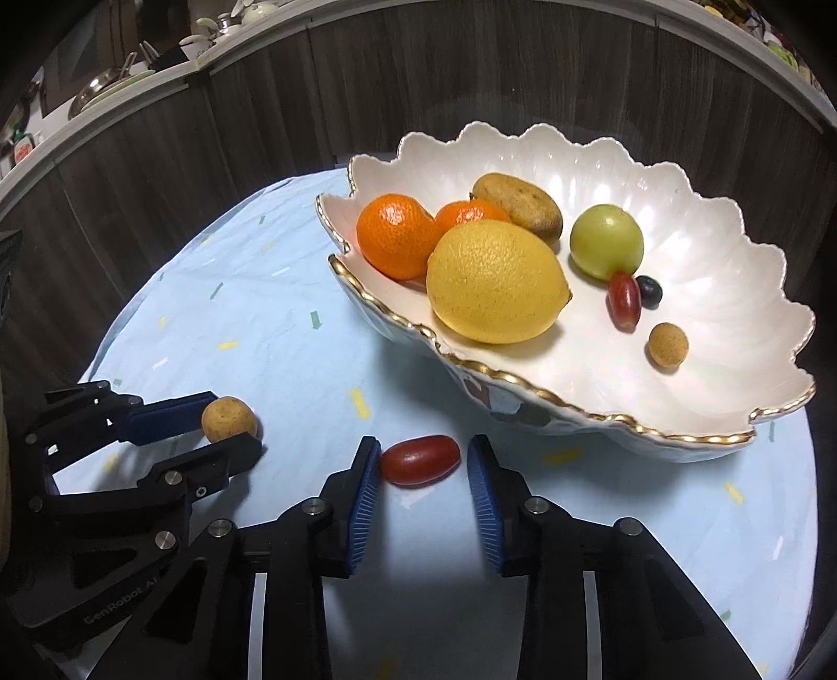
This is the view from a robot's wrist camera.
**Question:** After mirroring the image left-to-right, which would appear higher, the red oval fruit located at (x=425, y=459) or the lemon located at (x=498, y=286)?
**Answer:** The lemon

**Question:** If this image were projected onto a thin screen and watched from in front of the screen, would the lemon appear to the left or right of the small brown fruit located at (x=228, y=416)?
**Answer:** Right

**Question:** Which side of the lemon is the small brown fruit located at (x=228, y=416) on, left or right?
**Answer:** Left

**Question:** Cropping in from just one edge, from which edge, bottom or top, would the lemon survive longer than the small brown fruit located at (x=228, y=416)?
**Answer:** Bottom

